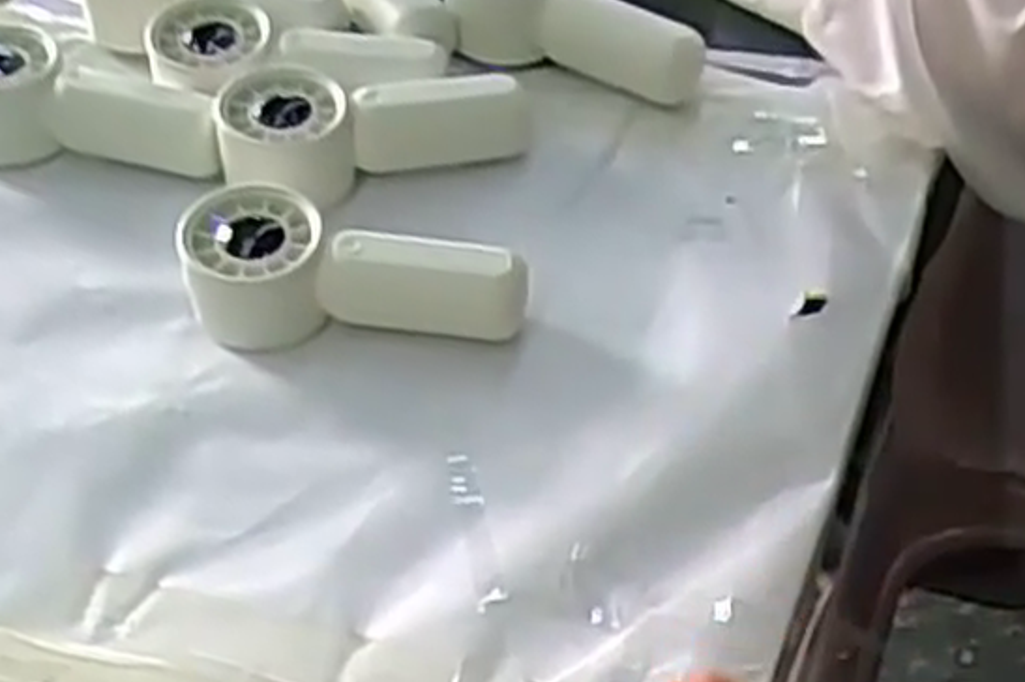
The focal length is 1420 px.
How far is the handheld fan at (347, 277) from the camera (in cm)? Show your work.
Edge pixels: (181, 273), (521, 258)
Actual size ≈ 11.1 cm
Size in the image = √((521 − 181)² + (273 − 258)²) = 340 px
Distance = focal length × actual size ÷ size in the image = 1420 × 11.1 ÷ 340 = 46.4 cm
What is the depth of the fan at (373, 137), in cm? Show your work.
Edge pixels: (216, 131), (527, 147)
Actual size ≈ 11.4 cm
Size in the image = √((527 − 216)² + (147 − 131)²) = 311 px
Distance = focal length × actual size ÷ size in the image = 1420 × 11.4 ÷ 311 = 52.1 cm
